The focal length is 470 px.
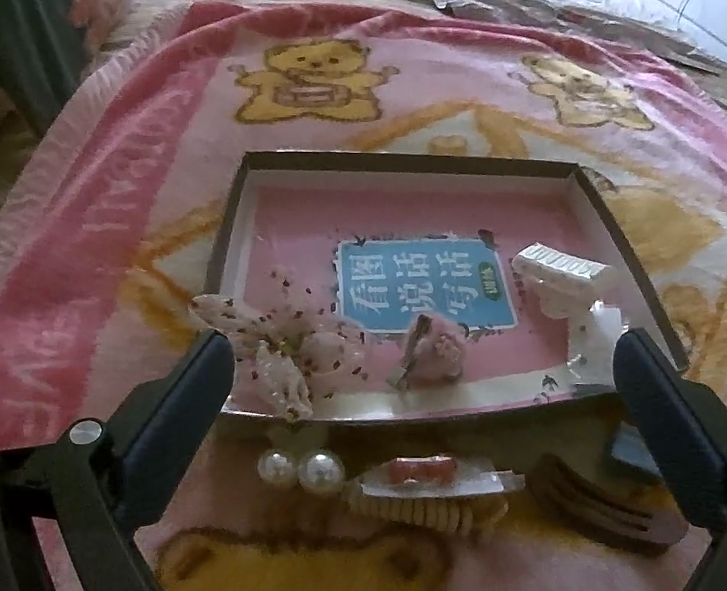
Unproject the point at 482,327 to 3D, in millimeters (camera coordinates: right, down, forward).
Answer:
(81, 23, 315)

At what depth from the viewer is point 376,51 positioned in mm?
573

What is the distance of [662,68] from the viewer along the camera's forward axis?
0.66 metres

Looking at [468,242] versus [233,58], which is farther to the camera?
[233,58]

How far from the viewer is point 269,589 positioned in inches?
7.96

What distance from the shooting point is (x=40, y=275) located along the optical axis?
0.32m

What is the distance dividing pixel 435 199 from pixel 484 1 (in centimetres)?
59.7

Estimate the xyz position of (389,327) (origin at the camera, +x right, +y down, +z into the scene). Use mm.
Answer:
(17, 21, 310)

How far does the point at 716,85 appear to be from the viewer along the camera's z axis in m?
0.69

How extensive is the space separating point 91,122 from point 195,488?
0.39 metres

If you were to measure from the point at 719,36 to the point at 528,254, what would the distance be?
184.8 centimetres

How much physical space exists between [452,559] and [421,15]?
0.73 m

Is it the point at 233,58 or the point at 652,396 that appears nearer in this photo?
the point at 652,396

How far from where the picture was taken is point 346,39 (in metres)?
0.58

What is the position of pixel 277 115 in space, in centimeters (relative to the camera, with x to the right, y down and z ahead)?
(-9.4, -18.5, 46.2)

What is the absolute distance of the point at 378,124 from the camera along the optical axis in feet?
1.52

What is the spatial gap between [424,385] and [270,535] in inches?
5.09

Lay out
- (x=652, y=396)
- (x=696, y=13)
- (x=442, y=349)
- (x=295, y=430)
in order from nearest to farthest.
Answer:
1. (x=652, y=396)
2. (x=295, y=430)
3. (x=442, y=349)
4. (x=696, y=13)

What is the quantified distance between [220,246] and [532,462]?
9.48 inches

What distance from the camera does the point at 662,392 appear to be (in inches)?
3.24

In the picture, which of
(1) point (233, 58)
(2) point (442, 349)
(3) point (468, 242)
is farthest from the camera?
(1) point (233, 58)

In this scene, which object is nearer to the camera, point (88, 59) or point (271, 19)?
point (88, 59)

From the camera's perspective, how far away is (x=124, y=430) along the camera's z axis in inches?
3.12
